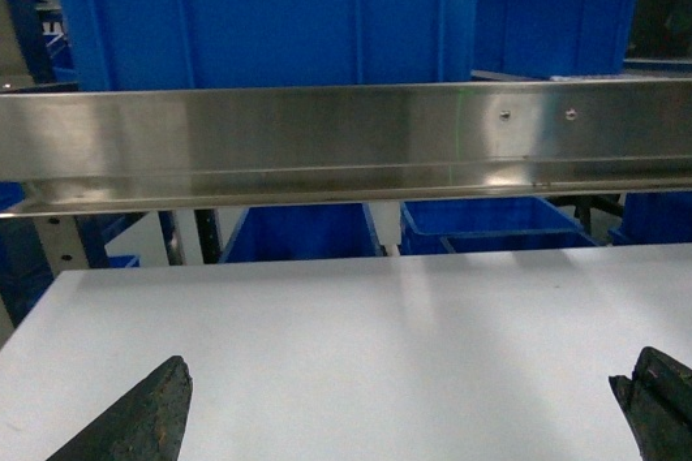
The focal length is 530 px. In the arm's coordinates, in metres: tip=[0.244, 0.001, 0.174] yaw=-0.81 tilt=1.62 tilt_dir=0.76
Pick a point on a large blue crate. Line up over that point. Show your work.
Large blue crate: pixel (193, 9)
Where the gripper would land: below the picture
Gap right in the picture ~ -0.139 m
Gap up in the picture ~ 0.364 m
Picture right, in the arm's axes = (cos(yaw), sin(yaw)) = (cos(-0.81), sin(-0.81)) = (0.689, -0.724)
Picture up, in the arm's axes = (-sin(yaw), cos(yaw)) = (0.724, 0.689)
Move = gap right * picture right + gap up * picture up = -0.139 * (0.689, -0.724) + 0.364 * (0.724, 0.689) = (0.168, 0.351) m
Goal = tip + move = (0.244, 0.001) + (0.168, 0.351) = (0.412, 0.352) m
Distance to move = sqrt(0.168**2 + 0.351**2) = 0.389 m
Already lined up (within 0.02 m)? 0.389 >= 0.02, so no
